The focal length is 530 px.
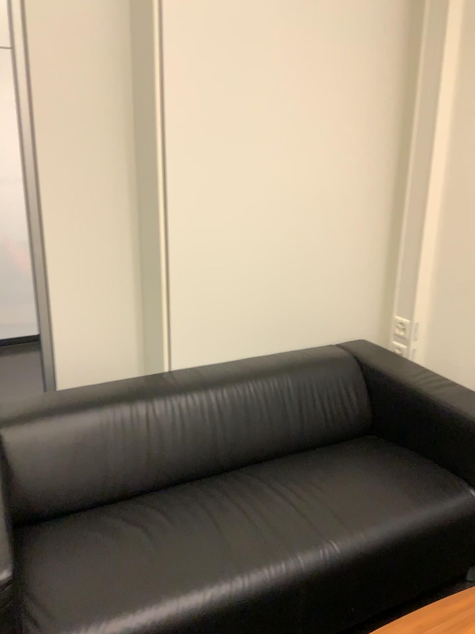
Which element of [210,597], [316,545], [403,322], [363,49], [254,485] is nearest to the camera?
[210,597]

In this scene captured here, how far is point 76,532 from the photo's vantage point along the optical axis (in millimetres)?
1535

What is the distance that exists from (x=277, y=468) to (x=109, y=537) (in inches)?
27.1

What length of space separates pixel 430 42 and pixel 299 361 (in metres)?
1.37

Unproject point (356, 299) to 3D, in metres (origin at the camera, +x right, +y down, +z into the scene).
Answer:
(0.55, -0.05, 2.41)

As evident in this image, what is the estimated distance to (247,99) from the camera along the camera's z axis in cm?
193

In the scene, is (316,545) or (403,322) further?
(403,322)

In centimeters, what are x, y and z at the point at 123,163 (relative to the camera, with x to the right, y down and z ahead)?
(-43, -56, 202)

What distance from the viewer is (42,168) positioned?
74.2 inches

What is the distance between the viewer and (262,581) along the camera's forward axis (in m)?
1.36

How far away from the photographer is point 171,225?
1.92m

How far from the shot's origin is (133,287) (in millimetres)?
2170

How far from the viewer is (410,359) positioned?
231 centimetres

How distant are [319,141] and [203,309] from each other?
817mm

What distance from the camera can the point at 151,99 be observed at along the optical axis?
1953 mm

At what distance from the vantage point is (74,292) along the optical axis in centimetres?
207

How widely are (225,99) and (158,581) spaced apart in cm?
155

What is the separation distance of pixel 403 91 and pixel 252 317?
1.10 metres

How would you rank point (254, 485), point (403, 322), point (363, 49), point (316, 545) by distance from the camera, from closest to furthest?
point (316, 545) < point (254, 485) < point (363, 49) < point (403, 322)

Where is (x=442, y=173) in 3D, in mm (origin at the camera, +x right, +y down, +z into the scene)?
(813, -538, 2080)

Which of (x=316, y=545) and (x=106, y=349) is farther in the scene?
(x=106, y=349)

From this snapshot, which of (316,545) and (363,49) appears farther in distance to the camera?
(363,49)

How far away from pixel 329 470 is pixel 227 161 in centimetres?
120
